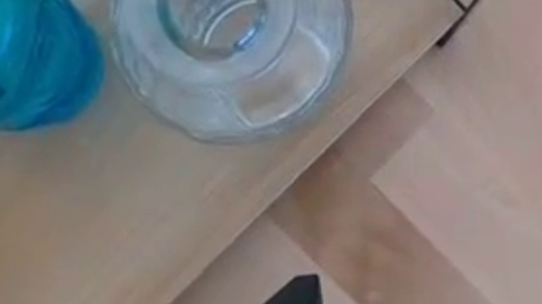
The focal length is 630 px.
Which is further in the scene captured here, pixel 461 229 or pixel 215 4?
pixel 461 229

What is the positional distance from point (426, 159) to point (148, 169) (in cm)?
13.2

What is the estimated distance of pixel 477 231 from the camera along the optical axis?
0.996ft

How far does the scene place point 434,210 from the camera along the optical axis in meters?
0.306

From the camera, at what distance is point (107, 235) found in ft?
0.921

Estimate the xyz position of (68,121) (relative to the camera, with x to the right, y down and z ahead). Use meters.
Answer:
(-0.082, -0.012, 0.283)

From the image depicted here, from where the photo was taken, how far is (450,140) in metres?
0.307

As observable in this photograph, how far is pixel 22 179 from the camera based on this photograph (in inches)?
11.24

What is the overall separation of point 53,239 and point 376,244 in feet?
0.481

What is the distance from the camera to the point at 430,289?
0.305 m

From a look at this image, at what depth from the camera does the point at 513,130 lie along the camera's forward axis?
0.995 feet

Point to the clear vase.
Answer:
[229,12]

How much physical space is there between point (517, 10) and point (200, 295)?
0.214 m

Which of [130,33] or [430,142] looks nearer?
[130,33]

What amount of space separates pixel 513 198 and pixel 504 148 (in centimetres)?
2.6

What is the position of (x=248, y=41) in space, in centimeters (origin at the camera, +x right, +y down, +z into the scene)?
(-0.5, -3.0, 17.7)

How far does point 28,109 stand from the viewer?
226mm

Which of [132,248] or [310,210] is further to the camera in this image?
[310,210]
